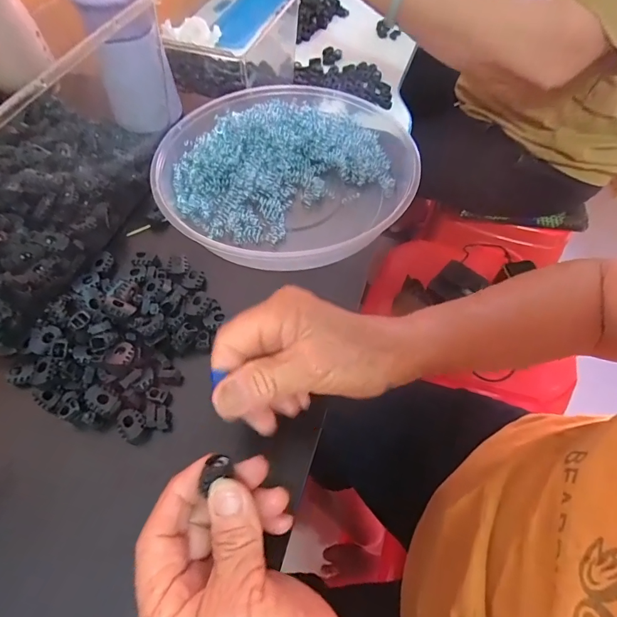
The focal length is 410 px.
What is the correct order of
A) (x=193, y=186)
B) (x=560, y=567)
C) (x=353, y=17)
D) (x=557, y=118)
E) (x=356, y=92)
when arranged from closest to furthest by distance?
(x=560, y=567) → (x=193, y=186) → (x=557, y=118) → (x=356, y=92) → (x=353, y=17)

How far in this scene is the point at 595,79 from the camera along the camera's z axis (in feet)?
1.784

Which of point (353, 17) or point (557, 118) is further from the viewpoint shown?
point (353, 17)

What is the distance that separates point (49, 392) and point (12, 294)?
0.076m

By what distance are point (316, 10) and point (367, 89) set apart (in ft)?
0.840

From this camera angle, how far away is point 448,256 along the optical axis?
2.380 ft

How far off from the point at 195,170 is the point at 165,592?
341mm

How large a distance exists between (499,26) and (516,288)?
0.336 m

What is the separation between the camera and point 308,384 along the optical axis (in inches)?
8.57

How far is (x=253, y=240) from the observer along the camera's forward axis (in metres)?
0.362

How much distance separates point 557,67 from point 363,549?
769 millimetres

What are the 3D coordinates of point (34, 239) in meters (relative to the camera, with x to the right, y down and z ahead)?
(-0.210, -0.053, 0.315)

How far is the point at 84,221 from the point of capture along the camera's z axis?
341 mm

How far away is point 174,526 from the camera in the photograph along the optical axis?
191 millimetres

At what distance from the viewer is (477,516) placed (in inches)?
11.14

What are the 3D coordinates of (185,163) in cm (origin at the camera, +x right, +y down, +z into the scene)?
(-11.9, -14.0, 39.7)

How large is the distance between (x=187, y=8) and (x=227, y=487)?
0.956 metres

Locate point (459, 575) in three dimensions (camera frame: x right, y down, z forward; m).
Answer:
(0.098, 0.174, 0.266)

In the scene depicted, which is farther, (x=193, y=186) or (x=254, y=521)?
(x=193, y=186)

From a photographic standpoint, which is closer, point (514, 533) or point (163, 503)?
point (163, 503)

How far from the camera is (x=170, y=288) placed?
0.323m

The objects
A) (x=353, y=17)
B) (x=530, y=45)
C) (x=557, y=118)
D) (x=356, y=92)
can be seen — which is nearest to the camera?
(x=530, y=45)

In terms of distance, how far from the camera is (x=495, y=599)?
24.5 centimetres
